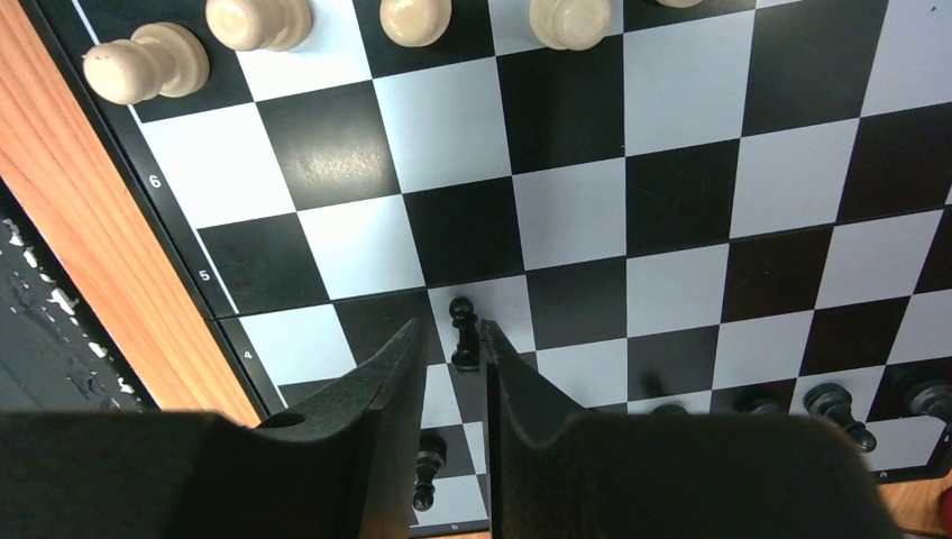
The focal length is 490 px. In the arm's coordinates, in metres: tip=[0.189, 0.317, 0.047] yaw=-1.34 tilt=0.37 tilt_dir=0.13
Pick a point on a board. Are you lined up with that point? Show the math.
Board: at (669, 190)
Where the gripper would land: (452, 316)
Error right in the image ~ 0.063 m
Error up in the image ~ 0.042 m
Image right, in the arm's axes = (cos(yaw), sin(yaw)) = (cos(-1.34), sin(-1.34)) = (0.229, -0.973)
Image up, in the arm's axes = (-sin(yaw), cos(yaw)) = (0.973, 0.229)
Move = error right * image right + error up * image up = 0.063 * (0.229, -0.973) + 0.042 * (0.973, 0.229) = (0.055, -0.052) m
Goal = tip + move = (0.189, 0.317) + (0.055, -0.052) = (0.244, 0.265) m
Length of the move = sqrt(0.055**2 + (-0.052)**2) = 0.076 m
Lined up (within 0.02 m)? 0.076 >= 0.02, so no
